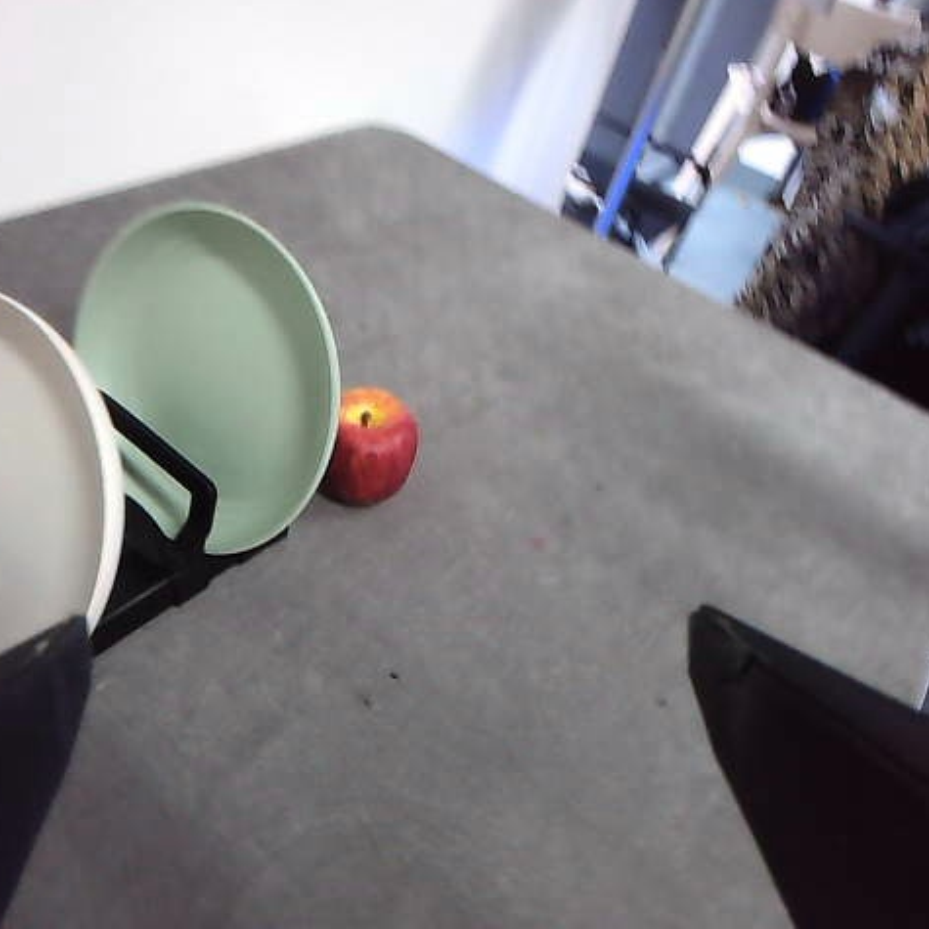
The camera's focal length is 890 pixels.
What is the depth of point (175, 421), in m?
0.55
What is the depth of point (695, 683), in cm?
13.4
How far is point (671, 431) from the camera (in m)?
0.76
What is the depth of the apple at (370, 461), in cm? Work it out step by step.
Actual size ≈ 7.8 cm
Edges: (361, 505), (386, 392)
Apparent size = √((386 − 361)² + (505 − 392)²) = 116 px
Depth = focal length × actual size / apparent size = 890 × 7.8 / 116 = 59.8 cm
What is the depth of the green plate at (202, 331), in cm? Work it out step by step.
Actual size ≈ 19.4 cm
Edges: (132, 224), (311, 495)
Apparent size = √((311 − 132)² + (495 − 224)²) = 325 px
Depth = focal length × actual size / apparent size = 890 × 19.4 / 325 = 53.1 cm
